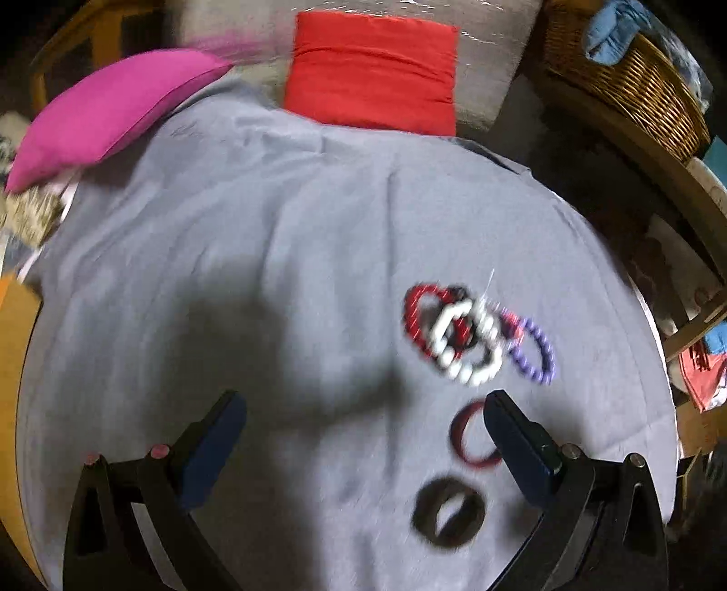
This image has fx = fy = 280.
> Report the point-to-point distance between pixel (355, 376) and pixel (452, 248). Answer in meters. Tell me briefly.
About 0.164 metres, straight-line.
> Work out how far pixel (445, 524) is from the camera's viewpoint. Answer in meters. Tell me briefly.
Somewhere near 0.131 metres.
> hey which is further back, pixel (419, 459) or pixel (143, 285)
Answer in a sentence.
Pixel (143, 285) is more distant.
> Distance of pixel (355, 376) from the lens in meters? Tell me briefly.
Around 0.179 metres.
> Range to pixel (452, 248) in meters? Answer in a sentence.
Pixel (452, 248) sits about 0.263 metres away.
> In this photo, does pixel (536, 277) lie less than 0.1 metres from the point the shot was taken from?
No
